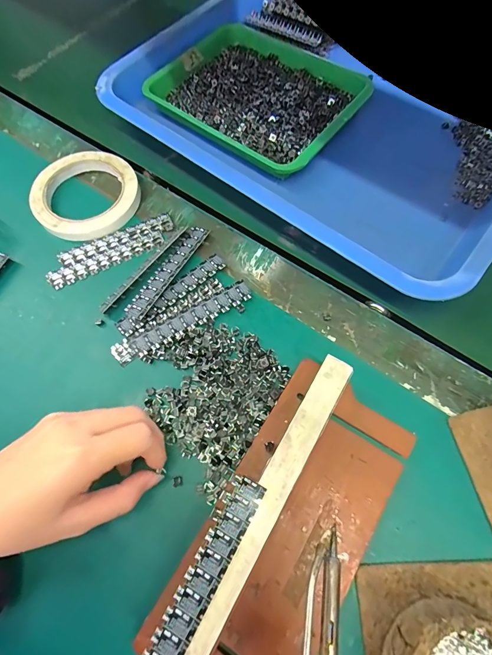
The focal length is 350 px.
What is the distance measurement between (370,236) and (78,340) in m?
0.288

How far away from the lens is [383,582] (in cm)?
22.9

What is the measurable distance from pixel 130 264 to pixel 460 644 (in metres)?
0.362

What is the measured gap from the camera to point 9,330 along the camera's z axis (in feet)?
0.997

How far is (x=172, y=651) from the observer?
0.619 ft

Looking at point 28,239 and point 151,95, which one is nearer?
point 28,239

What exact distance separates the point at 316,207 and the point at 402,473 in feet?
0.826

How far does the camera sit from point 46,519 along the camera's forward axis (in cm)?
18.8

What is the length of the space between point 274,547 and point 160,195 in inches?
12.94

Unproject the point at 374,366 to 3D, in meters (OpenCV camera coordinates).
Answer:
(0.106, 0.032, 0.287)

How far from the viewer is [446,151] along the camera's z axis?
0.373m

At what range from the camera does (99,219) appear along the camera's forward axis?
0.336 metres

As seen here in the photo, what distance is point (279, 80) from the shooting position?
0.408m

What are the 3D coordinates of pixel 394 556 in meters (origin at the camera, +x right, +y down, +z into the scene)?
(0.100, 0.155, 0.237)

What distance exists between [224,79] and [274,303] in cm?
29.5

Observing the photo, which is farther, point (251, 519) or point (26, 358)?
point (26, 358)

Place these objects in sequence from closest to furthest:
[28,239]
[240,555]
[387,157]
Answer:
1. [240,555]
2. [28,239]
3. [387,157]

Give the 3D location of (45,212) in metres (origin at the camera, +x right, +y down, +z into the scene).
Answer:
(-0.195, -0.112, 0.341)

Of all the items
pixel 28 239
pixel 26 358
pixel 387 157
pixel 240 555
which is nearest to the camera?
pixel 240 555

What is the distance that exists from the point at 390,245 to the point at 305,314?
4.55 inches

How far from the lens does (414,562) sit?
234mm

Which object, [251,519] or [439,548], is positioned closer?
[251,519]

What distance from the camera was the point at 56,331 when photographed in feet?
0.996
